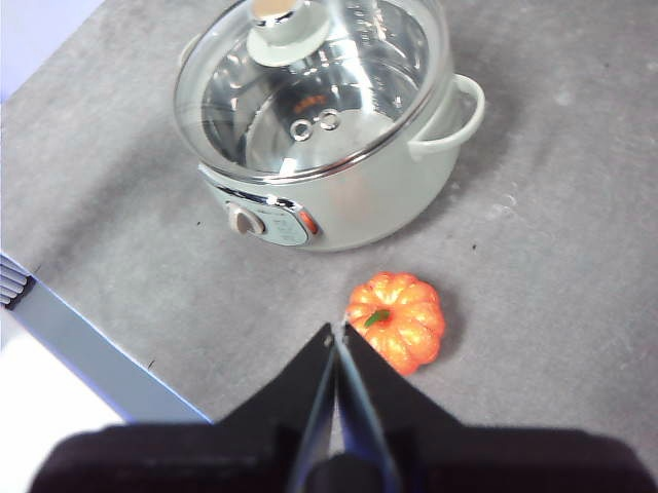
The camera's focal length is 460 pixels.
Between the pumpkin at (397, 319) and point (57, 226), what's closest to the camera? The pumpkin at (397, 319) is closer.
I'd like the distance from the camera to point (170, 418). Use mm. Roughly 435 mm.
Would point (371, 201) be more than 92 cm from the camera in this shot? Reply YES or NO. NO.
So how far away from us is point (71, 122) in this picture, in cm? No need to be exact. Close to 68 cm.
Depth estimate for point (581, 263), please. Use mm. Looks like 389 mm.
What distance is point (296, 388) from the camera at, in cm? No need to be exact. Around 9 cm.
